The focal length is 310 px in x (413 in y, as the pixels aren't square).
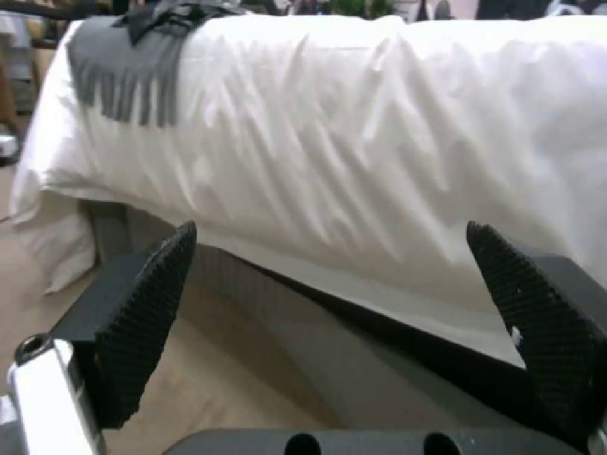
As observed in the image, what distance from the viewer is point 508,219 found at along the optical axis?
0.313 metres

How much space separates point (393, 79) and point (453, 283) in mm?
198

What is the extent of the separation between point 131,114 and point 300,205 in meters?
0.394

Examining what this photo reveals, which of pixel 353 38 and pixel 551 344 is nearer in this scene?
pixel 551 344

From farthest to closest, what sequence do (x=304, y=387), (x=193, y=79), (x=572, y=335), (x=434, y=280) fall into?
(x=304, y=387)
(x=193, y=79)
(x=434, y=280)
(x=572, y=335)

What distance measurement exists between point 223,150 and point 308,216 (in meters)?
0.181

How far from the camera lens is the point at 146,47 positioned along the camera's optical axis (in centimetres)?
57.4

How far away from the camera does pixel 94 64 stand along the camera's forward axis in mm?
625

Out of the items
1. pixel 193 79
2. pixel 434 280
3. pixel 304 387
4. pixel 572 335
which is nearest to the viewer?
pixel 572 335

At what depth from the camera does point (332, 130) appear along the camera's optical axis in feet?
1.344

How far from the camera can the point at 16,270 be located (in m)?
0.918

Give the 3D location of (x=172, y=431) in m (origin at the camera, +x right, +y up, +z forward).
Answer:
(-0.267, -0.311, 0.619)

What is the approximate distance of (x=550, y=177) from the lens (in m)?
0.294

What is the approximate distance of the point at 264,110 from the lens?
46.3cm

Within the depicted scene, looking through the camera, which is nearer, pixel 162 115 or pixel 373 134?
pixel 373 134

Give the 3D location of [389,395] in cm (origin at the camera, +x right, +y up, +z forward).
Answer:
(14.3, -21.2, 51.3)

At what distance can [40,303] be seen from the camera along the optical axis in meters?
0.823

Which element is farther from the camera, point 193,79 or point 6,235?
point 6,235

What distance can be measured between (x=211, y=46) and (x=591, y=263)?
53.8 centimetres

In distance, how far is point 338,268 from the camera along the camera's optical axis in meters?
0.427

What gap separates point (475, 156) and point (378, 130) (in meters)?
0.112

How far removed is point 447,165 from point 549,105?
0.099m

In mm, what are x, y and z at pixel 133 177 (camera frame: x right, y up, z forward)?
(-349, 76, 624)
